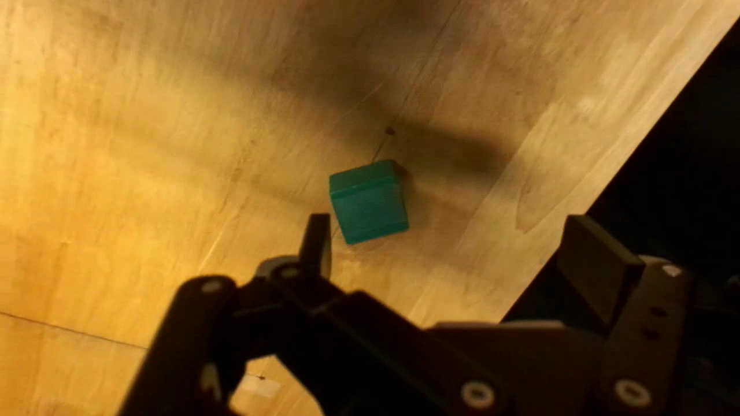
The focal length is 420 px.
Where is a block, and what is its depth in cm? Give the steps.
Position in the image: (369, 203)
Edges: (362, 165), (382, 237)
Apparent size = sqrt((382 - 362)^2 + (237 - 165)^2) = 75 px
Real size: about 4.7 cm
Distance from the camera = focal length * real size / apparent size = 420 * 4.7 / 75 = 26.3 cm
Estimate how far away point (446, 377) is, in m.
0.070
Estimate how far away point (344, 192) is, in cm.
25.2
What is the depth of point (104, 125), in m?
0.257
